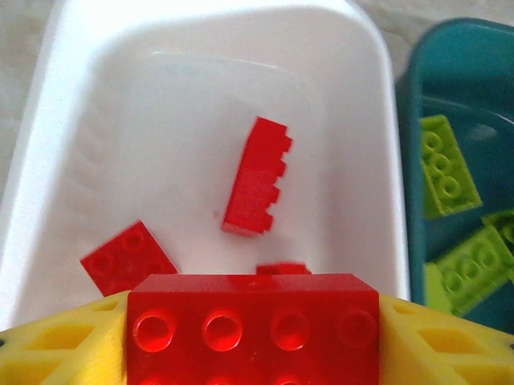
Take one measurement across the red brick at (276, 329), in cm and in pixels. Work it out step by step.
True size ≈ 6.2 cm
Edges: (126, 329), (379, 329)
Size in the image = 379 − 126 = 253 px
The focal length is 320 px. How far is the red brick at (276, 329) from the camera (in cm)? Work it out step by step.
Distance from the camera = focal length × true size ÷ size in the image = 320 × 6.2 ÷ 253 = 7.8 cm
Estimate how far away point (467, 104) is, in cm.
24.0
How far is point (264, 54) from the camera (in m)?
0.209
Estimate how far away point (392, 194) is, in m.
0.146
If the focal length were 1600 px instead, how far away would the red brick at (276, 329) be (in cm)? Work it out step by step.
Distance from the camera = focal length × true size ÷ size in the image = 1600 × 6.2 ÷ 253 = 39.2 cm
